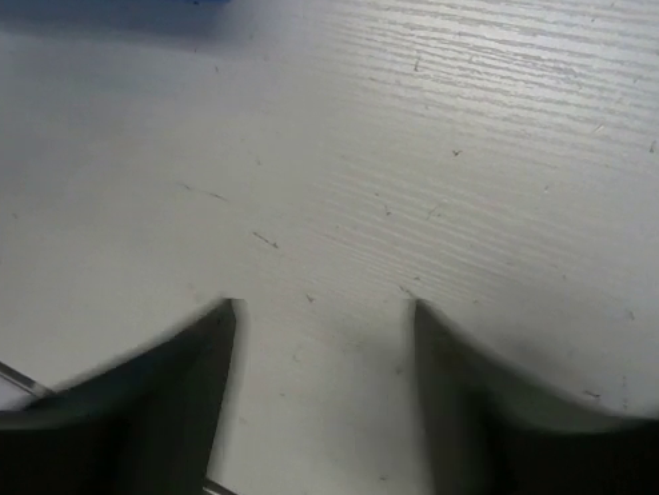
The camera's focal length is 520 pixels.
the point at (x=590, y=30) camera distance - 19.8 cm
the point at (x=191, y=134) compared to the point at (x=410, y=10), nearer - the point at (x=410, y=10)
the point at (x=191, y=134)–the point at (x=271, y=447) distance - 17.0 cm
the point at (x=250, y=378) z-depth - 27.7 cm
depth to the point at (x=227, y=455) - 28.8 cm
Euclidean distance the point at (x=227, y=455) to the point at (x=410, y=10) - 24.4 cm
